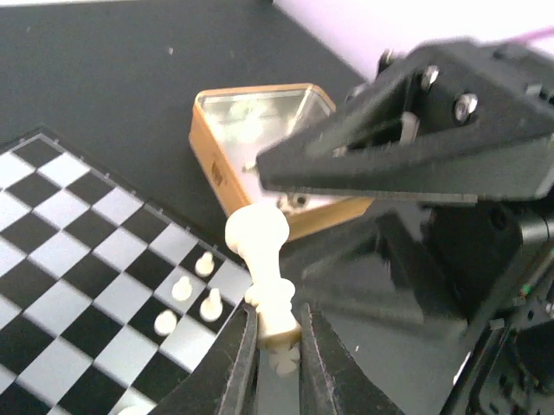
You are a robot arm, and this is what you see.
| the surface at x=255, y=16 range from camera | 25 inches |
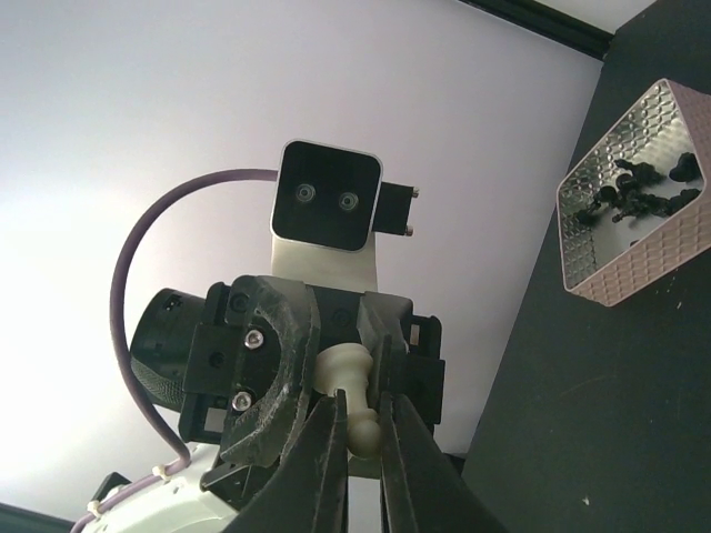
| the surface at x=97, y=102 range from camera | 26 inches |
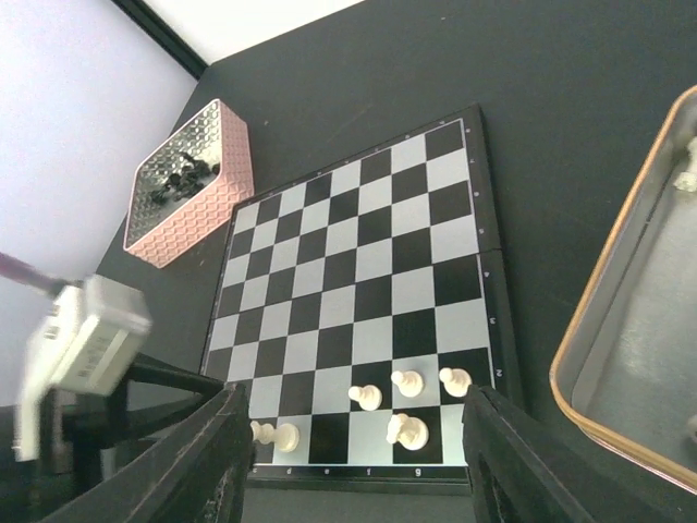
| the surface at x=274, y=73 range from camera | 24 inches |
